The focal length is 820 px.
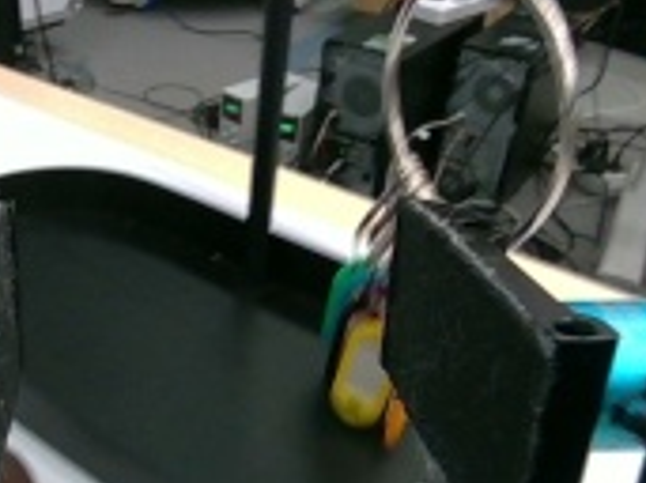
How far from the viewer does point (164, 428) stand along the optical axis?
326mm

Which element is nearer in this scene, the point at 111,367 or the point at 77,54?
the point at 111,367

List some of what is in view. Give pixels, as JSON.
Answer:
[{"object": "ring", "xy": [489, 66]}]

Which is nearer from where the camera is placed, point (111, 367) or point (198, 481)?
point (198, 481)

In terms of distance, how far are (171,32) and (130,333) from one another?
8.222ft

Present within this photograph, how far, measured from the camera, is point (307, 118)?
178.8 centimetres

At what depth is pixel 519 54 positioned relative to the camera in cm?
173.0

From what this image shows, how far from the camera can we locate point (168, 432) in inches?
12.75

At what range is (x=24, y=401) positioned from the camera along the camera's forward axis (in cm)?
30.2

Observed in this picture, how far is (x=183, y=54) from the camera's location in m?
2.56

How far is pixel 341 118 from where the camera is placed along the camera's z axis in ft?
5.64

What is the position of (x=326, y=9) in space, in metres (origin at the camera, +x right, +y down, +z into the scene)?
(-0.006, -0.820, 3.058)

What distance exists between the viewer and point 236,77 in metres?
2.43

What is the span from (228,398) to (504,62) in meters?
1.49

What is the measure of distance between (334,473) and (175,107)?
198.7 centimetres

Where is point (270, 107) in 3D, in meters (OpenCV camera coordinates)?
(-0.024, -0.057, 0.357)

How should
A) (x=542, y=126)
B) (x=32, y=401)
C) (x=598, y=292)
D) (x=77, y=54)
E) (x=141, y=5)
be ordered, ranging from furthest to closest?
(x=141, y=5), (x=77, y=54), (x=542, y=126), (x=598, y=292), (x=32, y=401)

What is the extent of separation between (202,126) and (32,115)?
5.074 feet
